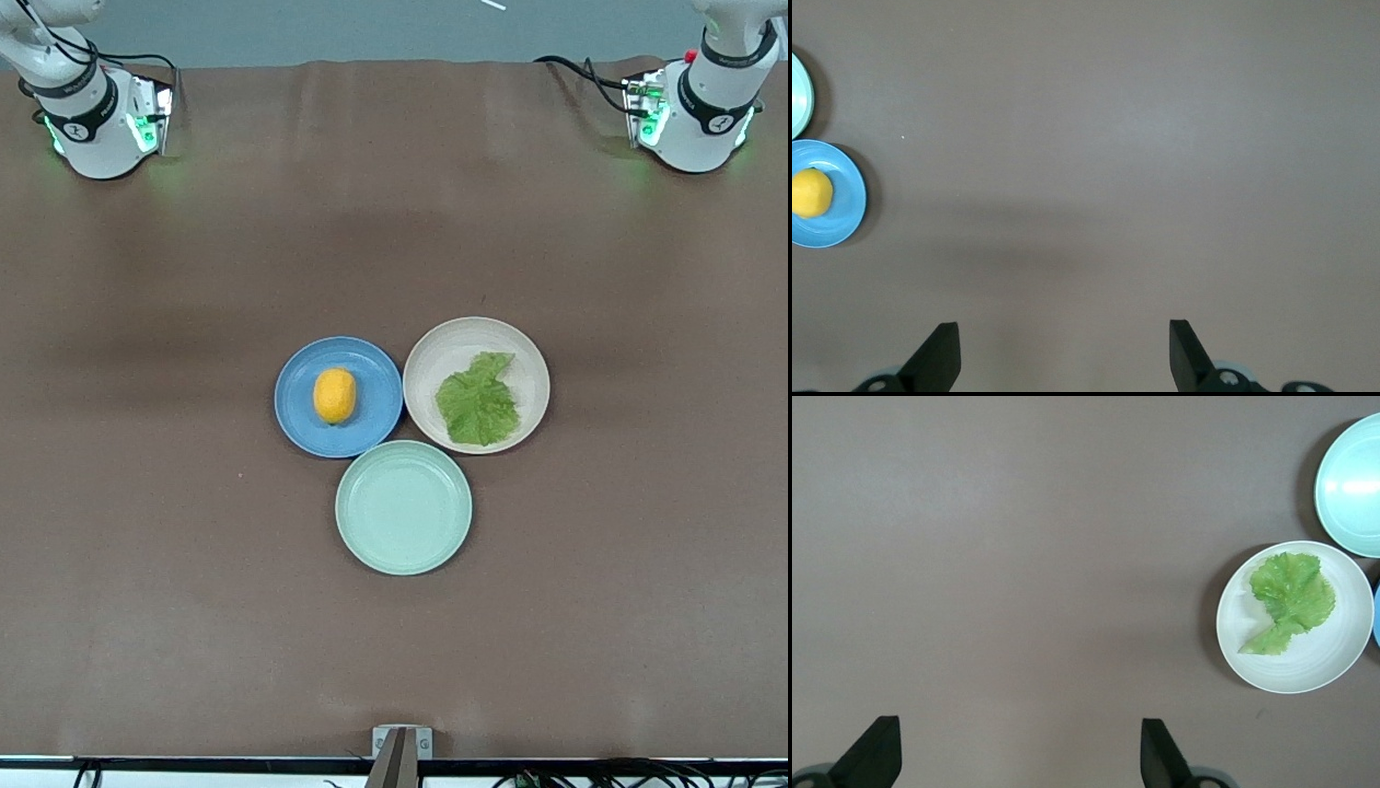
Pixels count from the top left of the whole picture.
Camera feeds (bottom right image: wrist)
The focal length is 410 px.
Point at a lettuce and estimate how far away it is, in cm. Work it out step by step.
Pixel: (1290, 593)
Edge pixels: (1287, 648), (1295, 555)
Apparent span = √((1295 − 1287)² + (648 − 555)²) = 93 px
Real span ≈ 13.6 cm
Depth = focal length × real span / apparent span = 410 × 13.6 / 93 = 60.0 cm
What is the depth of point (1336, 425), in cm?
57.0
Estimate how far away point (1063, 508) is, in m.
0.587
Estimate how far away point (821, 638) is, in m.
0.617
